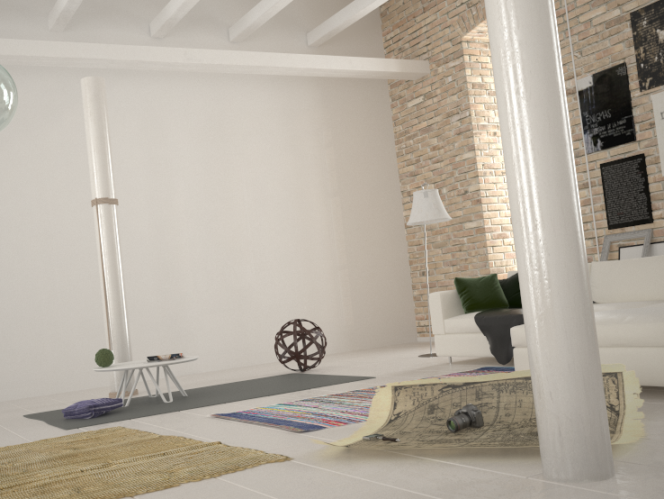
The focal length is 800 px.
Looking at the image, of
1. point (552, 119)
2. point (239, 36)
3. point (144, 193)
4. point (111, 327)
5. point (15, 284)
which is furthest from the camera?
point (239, 36)

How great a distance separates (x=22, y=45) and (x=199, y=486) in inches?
240

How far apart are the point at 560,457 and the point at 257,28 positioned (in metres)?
7.96

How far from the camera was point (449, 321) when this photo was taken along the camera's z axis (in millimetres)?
7405

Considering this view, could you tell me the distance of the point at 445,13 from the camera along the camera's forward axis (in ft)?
34.0

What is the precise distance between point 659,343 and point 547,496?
198 cm

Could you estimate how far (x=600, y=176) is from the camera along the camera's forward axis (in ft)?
28.1

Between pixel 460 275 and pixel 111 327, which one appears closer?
pixel 111 327

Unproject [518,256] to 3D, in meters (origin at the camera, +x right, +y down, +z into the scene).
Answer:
(0.67, 0.03, 2.97)

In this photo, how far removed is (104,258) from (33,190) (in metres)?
1.78

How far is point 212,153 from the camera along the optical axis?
9889 mm

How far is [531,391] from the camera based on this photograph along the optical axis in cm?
424

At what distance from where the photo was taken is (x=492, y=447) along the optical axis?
331cm

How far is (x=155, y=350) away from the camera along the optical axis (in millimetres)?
9213

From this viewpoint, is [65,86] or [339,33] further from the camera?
[339,33]

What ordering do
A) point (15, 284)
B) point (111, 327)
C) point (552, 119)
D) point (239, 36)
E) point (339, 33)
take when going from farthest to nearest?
point (339, 33), point (239, 36), point (15, 284), point (111, 327), point (552, 119)

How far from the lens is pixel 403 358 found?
8717mm

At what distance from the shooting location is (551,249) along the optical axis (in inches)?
113

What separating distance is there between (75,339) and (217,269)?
1.93 meters

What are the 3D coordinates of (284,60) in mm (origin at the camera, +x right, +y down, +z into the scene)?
(-564, -2228, 9524)

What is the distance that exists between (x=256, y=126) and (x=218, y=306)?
7.80 feet

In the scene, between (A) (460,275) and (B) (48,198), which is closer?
(B) (48,198)

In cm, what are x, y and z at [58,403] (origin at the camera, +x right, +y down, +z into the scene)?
(-259, 146, 738)
